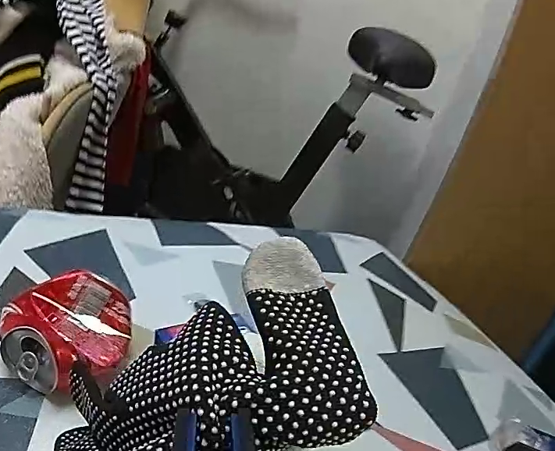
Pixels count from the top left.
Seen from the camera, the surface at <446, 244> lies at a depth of 31.0 inches.
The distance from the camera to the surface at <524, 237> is 29.1 inches.
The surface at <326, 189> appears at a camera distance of 55.1 inches.
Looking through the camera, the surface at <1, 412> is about 10.6 inches away.
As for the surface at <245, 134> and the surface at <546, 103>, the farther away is the surface at <245, 134>.
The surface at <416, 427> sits 16.1 inches from the camera.
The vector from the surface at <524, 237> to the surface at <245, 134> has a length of 35.0 inches.
